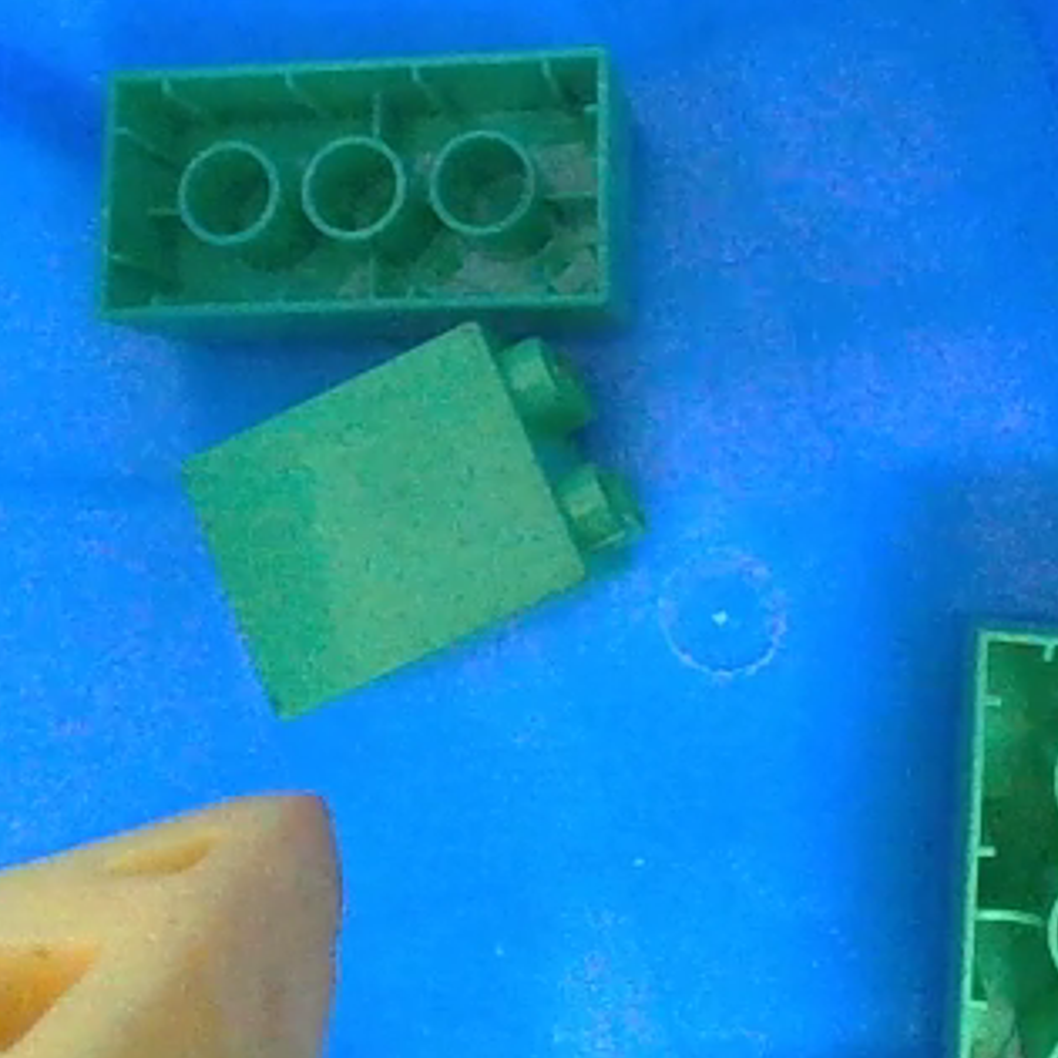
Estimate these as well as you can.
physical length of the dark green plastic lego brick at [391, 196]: 0.064m.
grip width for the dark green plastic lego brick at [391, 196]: 0.032m.
